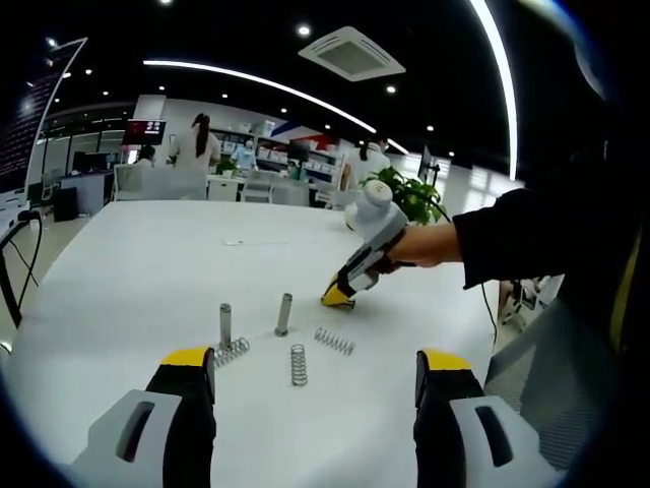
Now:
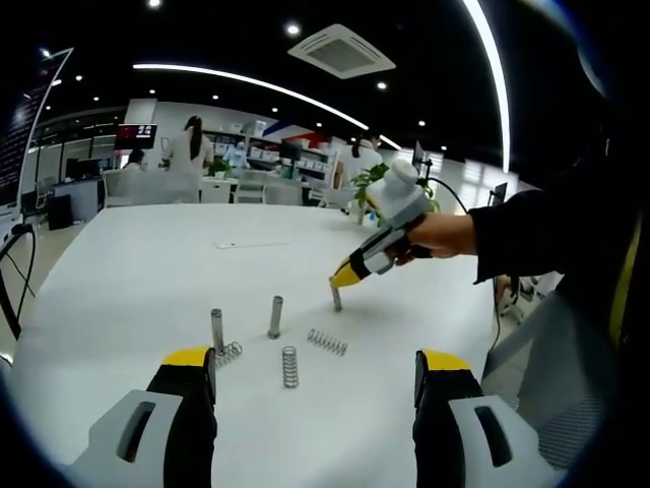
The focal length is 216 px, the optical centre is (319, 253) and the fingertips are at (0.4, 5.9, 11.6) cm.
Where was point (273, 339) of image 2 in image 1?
[281, 336]
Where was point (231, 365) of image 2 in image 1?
[237, 361]
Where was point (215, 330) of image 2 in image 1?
[223, 326]
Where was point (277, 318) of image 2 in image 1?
[286, 316]
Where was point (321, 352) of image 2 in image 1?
[328, 351]
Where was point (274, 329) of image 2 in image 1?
[282, 327]
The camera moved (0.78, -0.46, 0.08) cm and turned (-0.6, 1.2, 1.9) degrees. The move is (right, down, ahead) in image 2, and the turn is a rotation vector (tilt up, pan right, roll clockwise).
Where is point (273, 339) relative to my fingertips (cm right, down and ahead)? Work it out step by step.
Match in image 1: (281, 336)
Lens distortion: small
Without the rotation = (281, 336) rotated by (0.6, -1.2, -1.9) degrees = (279, 335)
Shift in x = 279 − 273 = 6 px, too small to triangulate
Estimated depth ≈ 25.3 cm
Right of the camera ≈ -5.8 cm
Down from the camera ≈ 10.8 cm
From the fingertips = (right, down, depth) − fingertips = (-5.8, 10.8, 25.3) − (0.4, 5.9, 11.6) = (-6.2, 4.9, 13.7) cm
Between the fingers? no
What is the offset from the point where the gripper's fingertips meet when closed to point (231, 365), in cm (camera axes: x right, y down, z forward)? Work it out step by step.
Match in image 1: (237, 361)
Lens distortion: too large to triangulate
Estimated depth ≈ 19.6 cm
Right of the camera ≈ -9.5 cm
Down from the camera ≈ 12.0 cm
From the fingertips = (right, down, depth) − fingertips = (-9.5, 12.0, 19.6) − (0.4, 5.9, 11.6) = (-9.9, 6.1, 8.0) cm
Between the fingers? no
